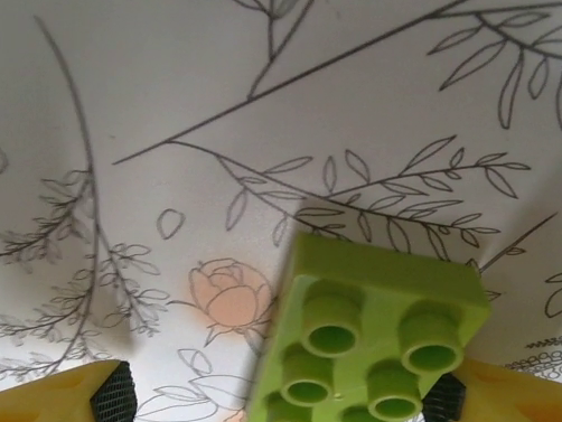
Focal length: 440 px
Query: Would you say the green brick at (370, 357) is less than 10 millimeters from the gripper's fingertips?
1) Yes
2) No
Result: 2
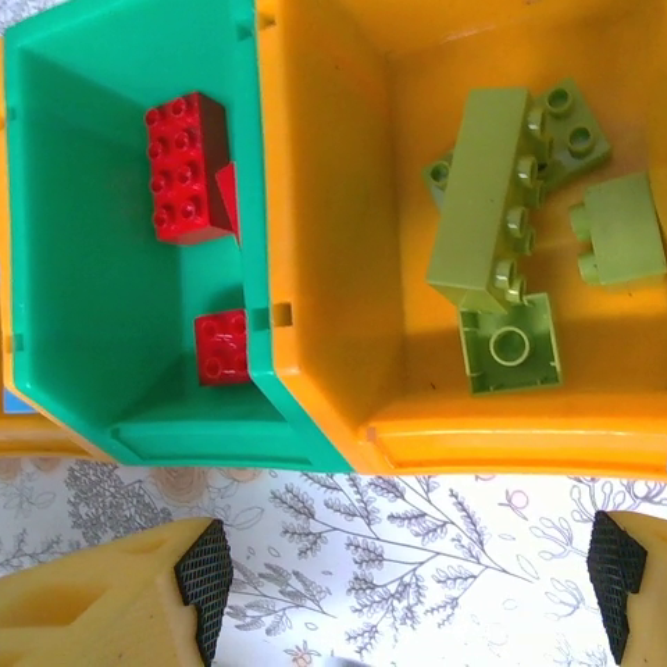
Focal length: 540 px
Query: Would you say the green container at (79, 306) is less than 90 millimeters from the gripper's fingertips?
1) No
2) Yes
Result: 1
